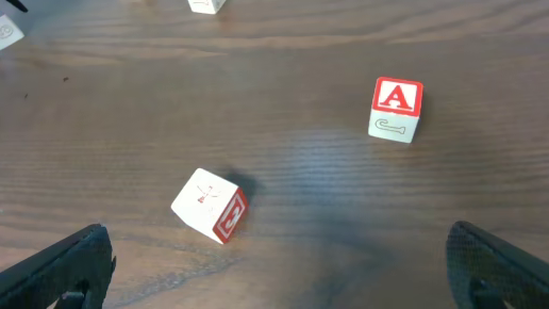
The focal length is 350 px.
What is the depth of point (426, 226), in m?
0.202
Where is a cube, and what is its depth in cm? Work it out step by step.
Pixel: (398, 94)
Edges: (391, 139), (401, 80)
Size in the image = √((401 - 391)² + (139 - 80)²) = 60 px
Actual size ≈ 4.0 cm
Distance from the camera = focal length · actual size / size in the image = 350 · 4.0 / 60 = 23.3 cm
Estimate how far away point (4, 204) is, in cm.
25.4
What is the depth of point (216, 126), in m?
0.269
